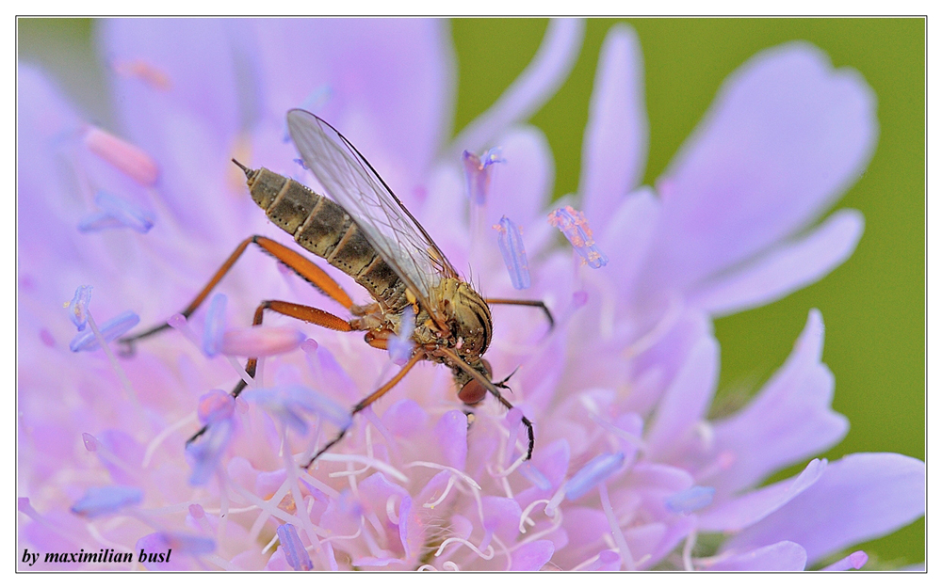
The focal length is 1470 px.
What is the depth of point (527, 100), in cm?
4.2
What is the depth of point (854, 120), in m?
0.041
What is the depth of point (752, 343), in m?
0.043
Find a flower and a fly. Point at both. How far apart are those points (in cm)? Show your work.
Flower: pixel (420, 435), depth ≈ 3.6 cm
Fly: pixel (373, 263), depth ≈ 3.5 cm
Gap across the image ≈ 0.4 cm
Depth gap = 3.6 - 3.5 = 0.1 cm
Distance = sqrt(gap across the image^2 + depth gap^2) = sqrt(0.4^2 + 0.1^2) = 0.4 cm
